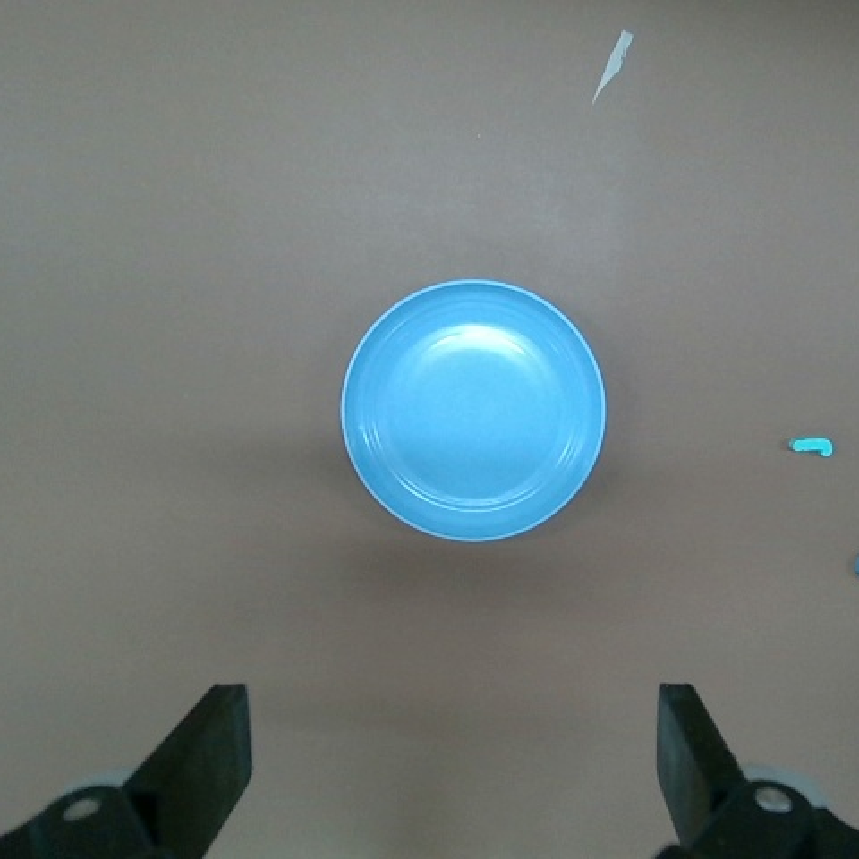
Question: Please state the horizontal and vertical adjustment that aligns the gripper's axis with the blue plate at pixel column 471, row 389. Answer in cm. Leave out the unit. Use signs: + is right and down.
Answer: -1.2, -6.6

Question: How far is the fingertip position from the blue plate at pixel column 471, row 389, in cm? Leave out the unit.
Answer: 38.4

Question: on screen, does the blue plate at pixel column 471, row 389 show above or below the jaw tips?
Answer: above

